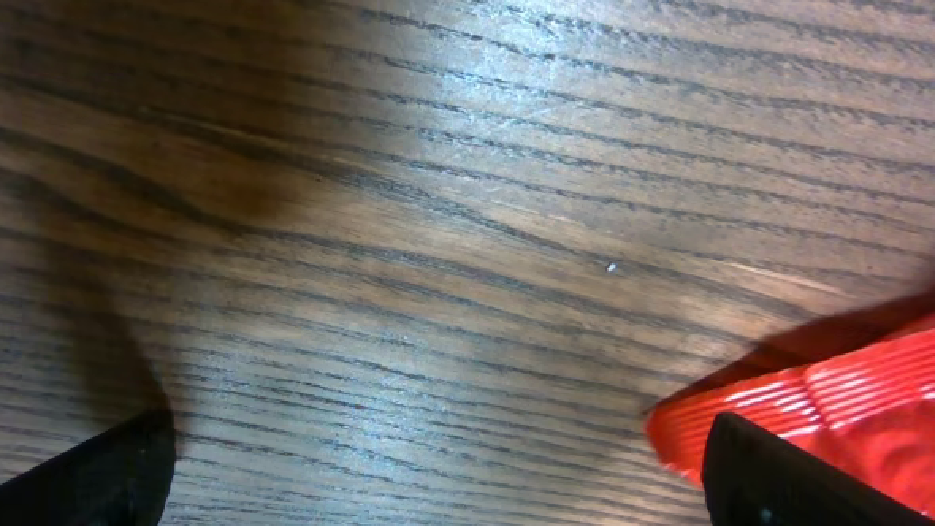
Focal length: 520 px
Query: In this image, how far are the gripper's fingertips from the red packet at 848,406 (inches)? No need to be exact.
Result: 4 inches.
